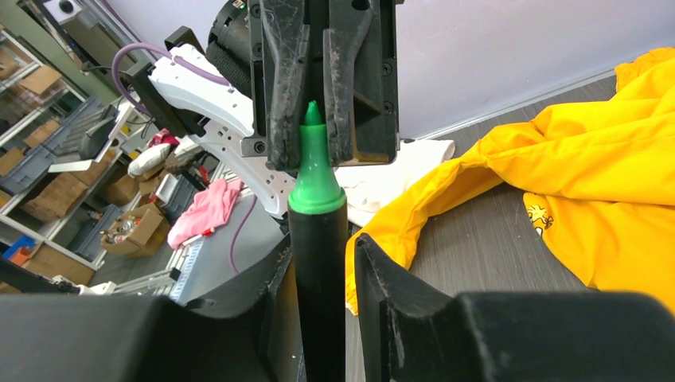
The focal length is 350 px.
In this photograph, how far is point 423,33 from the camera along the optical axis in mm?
671

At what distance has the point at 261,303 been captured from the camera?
73 millimetres

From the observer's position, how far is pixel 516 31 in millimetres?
649

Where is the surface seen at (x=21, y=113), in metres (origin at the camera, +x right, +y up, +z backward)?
(-2.951, 0.774, -3.223)

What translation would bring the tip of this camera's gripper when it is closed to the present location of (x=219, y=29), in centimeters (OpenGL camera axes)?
(-7.7, 13.5, -9.2)

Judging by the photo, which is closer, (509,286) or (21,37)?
(509,286)

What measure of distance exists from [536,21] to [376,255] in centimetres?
72.1

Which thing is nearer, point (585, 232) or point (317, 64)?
point (317, 64)

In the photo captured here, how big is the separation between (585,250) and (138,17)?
0.885 m

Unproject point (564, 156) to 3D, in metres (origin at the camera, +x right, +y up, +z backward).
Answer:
(0.301, 0.051, -0.444)

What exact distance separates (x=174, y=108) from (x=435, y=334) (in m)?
0.476

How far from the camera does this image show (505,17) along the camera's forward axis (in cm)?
63.3

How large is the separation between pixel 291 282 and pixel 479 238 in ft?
1.599

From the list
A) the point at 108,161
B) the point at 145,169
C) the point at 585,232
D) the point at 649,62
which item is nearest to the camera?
the point at 585,232

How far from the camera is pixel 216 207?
1.002m

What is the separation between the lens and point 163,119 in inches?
17.91

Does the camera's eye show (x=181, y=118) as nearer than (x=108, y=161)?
Yes

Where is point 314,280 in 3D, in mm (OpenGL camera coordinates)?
(-6, -28, -114)

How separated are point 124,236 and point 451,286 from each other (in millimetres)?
2934

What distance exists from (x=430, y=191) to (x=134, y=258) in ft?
10.258

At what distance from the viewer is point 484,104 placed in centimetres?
76.8

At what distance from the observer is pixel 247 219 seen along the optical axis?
91.9cm

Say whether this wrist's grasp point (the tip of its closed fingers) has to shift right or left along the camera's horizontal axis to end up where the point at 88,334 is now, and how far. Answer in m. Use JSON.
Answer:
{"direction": "left", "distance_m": 0.020}

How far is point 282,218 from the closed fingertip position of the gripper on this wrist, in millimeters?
441

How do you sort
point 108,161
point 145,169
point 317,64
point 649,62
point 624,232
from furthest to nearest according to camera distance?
point 108,161 → point 145,169 → point 649,62 → point 624,232 → point 317,64

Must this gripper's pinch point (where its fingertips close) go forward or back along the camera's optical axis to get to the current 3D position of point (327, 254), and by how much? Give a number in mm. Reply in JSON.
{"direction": "back", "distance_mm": 39}

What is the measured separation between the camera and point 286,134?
0.097m
